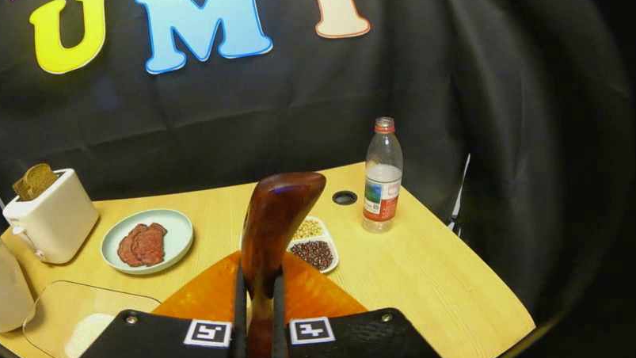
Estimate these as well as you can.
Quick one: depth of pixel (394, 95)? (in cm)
70.1 cm.
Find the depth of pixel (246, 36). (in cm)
53.4 cm.
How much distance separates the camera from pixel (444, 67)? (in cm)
60.5 cm.
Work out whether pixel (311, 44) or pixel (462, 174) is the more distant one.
Pixel (462, 174).
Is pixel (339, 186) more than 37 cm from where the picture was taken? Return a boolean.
True
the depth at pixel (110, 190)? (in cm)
61.3 cm.
